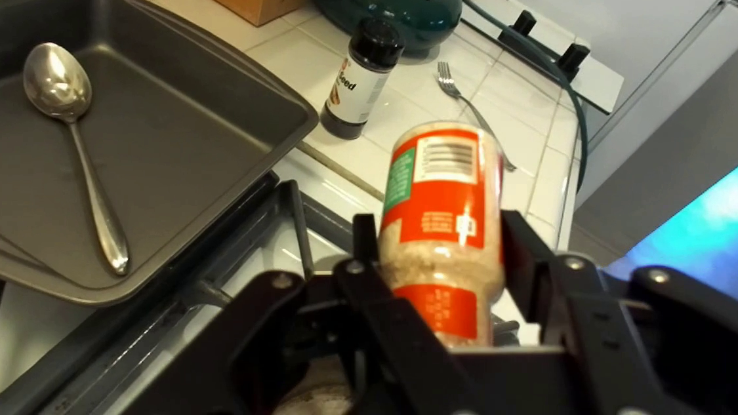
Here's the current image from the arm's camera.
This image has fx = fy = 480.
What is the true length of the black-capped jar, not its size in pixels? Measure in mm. I'd put the black-capped jar at 113 millimeters.
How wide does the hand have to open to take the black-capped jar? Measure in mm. Something like 41 millimeters.
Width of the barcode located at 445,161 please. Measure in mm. That'd be about 19 millimeters.
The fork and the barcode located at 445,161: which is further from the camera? Looks like the fork.
